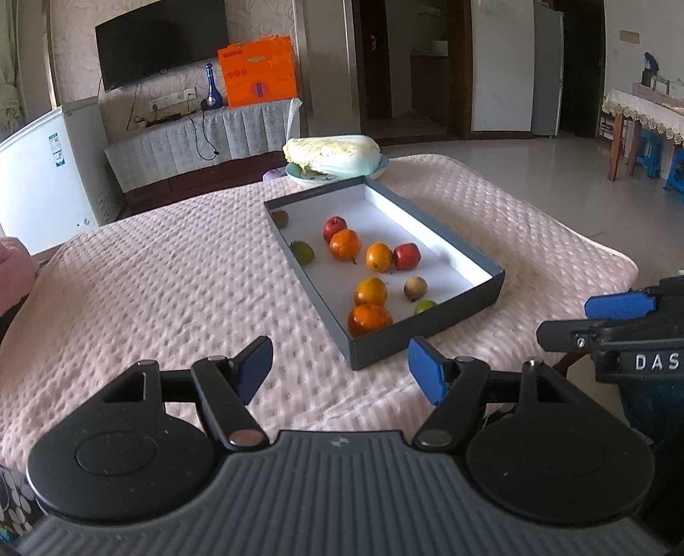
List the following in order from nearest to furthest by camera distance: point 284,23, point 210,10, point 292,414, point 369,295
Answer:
point 292,414, point 369,295, point 210,10, point 284,23

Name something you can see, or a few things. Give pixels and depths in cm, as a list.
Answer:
- blue bottle (213, 93): 168.8 cm
- cabbage (332, 153): 56.7 cm
- orange box (257, 71): 147.5 cm

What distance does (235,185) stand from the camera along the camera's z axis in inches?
71.45

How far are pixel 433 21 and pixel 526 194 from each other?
251.9 cm

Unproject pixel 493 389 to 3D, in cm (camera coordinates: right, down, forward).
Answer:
(4.8, 3.8, 8.7)

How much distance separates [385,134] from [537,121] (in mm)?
1640

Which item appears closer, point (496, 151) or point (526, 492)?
point (526, 492)

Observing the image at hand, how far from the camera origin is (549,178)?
1.89 m

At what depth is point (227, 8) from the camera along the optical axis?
1.47 m

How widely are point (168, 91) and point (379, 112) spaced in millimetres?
2260

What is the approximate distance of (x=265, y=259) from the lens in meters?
0.41

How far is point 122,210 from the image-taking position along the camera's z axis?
1781 millimetres

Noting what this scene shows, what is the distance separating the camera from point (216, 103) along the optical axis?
1719mm

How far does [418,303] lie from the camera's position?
0.32 m

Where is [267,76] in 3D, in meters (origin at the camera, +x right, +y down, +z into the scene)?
(-0.408, -1.063, 1.508)

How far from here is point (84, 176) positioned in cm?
131.3

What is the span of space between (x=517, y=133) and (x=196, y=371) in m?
3.31

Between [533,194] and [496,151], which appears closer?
[533,194]
